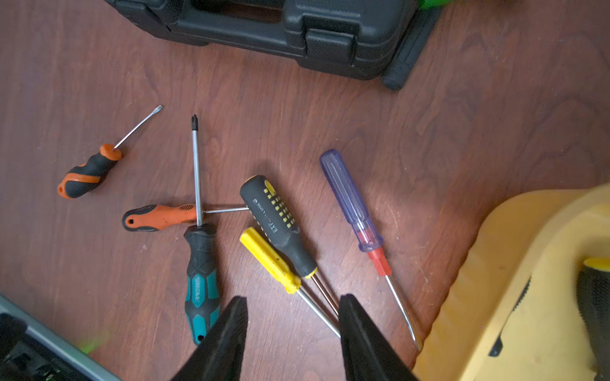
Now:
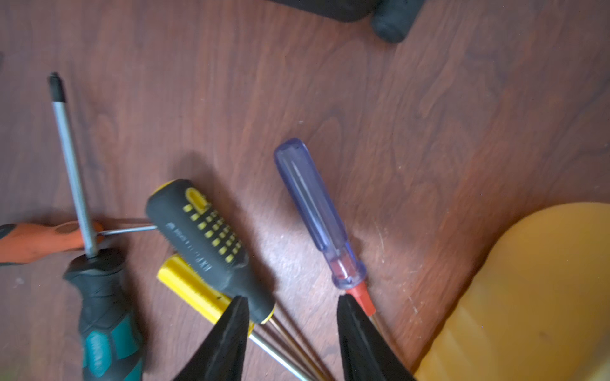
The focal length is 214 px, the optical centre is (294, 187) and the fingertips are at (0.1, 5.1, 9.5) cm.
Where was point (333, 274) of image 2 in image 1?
[359, 242]
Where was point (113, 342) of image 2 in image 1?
[207, 285]
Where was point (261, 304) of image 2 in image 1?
[307, 261]
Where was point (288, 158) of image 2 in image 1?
[329, 161]
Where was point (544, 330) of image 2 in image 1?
[502, 264]
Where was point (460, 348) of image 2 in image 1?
[462, 304]
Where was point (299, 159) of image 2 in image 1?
[336, 161]
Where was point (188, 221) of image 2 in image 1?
[265, 198]
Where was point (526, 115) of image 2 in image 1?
[496, 131]
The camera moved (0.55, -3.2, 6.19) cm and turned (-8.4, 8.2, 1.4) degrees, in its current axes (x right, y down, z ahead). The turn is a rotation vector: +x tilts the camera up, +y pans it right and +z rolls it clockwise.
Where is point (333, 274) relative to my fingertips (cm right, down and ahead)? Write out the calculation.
In image 1: (359, 242)
Lens distortion: small
With the camera's turn undone = (359, 242) rotated by (8.4, -8.2, -1.4) degrees = (326, 207)
Disparity in y = 207 - 274 = -67 px
Pixels from centre = 207 - 187 = 20 px
Depth = (focal length × move down - pixels from centre × move ahead) / disparity = (214 × (-3.2) - 20 × 6.19) / (-67) = (-684.8 - 123.8) / (-67) = -808.6 / (-67) = 12.1 cm
Right of the camera ≈ 2.2 cm
Down from the camera ≈ 4.6 cm
From the fingertips = (right, down, depth) - fingertips = (2.2, 4.6, 12.1) - (0.1, 5.1, 9.5) = (2.1, -0.5, 2.6) cm
Between the fingers? no
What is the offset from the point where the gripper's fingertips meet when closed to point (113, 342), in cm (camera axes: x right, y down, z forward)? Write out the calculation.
In image 1: (207, 285)
Lens distortion: small
With the camera's turn undone = (207, 285) rotated by (8.4, -8.2, -1.4) degrees = (177, 257)
Disparity in y = 257 - 342 = -85 px
Pixels from centre = 257 - 187 = 70 px
Depth = (focal length × move down - pixels from centre × move ahead) / disparity = (214 × (-3.2) - 70 × 6.19) / (-85) = (-684.8 - 433.3) / (-85) = -1118.1 / (-85) = 13.2 cm
Right of the camera ≈ -11.1 cm
Down from the camera ≈ 9.0 cm
From the fingertips = (right, down, depth) - fingertips = (-11.1, 9.0, 13.2) - (0.1, 5.1, 9.5) = (-11.2, 3.9, 3.7) cm
Between the fingers? no
